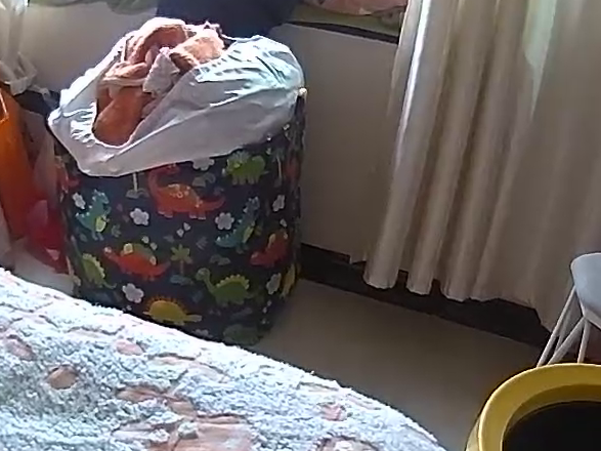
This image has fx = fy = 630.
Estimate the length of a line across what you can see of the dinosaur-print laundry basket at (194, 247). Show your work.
Actual size ≈ 49.6 cm
Edges: (66, 245), (299, 216)
Apparent size = √((299 − 66)² + (245 − 216)²) = 235 px
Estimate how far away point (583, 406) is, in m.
0.403
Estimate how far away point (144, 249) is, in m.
1.202
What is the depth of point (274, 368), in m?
0.410
